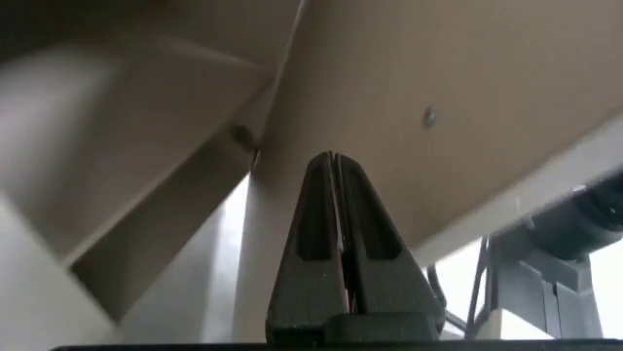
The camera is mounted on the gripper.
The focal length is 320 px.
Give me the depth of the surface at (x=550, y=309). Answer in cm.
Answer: I'd estimate 36.3 centimetres.
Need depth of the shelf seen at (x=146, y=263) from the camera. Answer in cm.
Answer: Maybe 52.0 centimetres.
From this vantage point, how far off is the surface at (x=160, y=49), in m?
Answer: It's roughly 0.427 metres from the lens.
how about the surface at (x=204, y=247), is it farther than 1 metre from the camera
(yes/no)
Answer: no
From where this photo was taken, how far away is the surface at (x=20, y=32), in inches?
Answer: Roughly 14.2 inches from the viewpoint.
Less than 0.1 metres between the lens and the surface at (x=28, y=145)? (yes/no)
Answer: no
